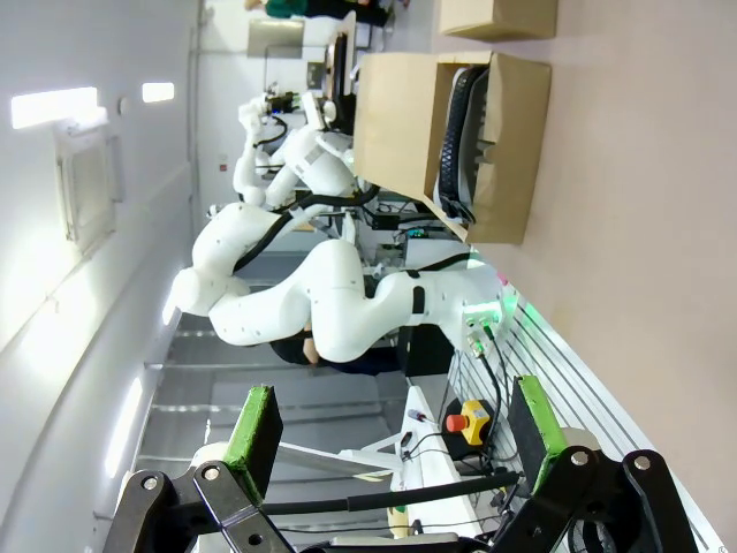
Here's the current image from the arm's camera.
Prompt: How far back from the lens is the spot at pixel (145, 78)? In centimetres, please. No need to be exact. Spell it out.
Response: Three hundred forty-nine centimetres.

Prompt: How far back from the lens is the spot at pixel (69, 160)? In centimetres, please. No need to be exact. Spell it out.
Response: Two hundred twenty-six centimetres.

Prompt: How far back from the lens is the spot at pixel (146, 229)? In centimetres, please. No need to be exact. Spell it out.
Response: Three hundred seventy-four centimetres.

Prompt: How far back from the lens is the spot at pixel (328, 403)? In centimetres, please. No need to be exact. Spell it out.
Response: Four hundred nine centimetres.

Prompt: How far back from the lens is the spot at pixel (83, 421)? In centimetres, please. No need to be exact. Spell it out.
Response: Two hundred thirty-seven centimetres.

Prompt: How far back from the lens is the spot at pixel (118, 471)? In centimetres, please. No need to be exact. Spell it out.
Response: Two hundred sixty-five centimetres.

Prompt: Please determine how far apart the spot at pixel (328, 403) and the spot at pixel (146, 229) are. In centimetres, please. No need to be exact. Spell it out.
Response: Two hundred fifty-two centimetres.

